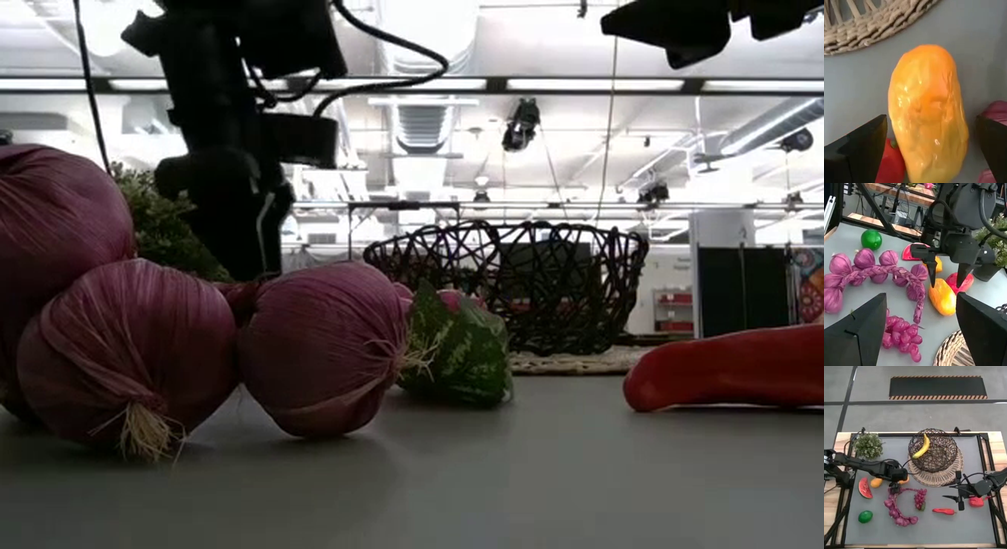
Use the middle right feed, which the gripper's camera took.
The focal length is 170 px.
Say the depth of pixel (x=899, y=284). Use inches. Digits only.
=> 17.0
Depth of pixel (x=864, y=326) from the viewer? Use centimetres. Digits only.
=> 6.5
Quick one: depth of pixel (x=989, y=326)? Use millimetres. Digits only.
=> 71
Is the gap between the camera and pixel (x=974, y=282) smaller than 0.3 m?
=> no
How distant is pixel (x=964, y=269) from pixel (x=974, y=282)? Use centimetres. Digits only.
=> 21.4
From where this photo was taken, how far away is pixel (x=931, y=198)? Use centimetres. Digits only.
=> 140.5
